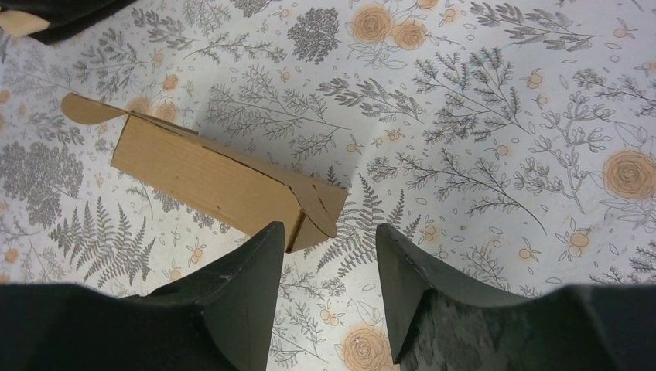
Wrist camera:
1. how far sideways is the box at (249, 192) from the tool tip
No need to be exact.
That's 6 centimetres to the left.
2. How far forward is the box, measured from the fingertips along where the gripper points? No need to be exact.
The box is 7 centimetres ahead.
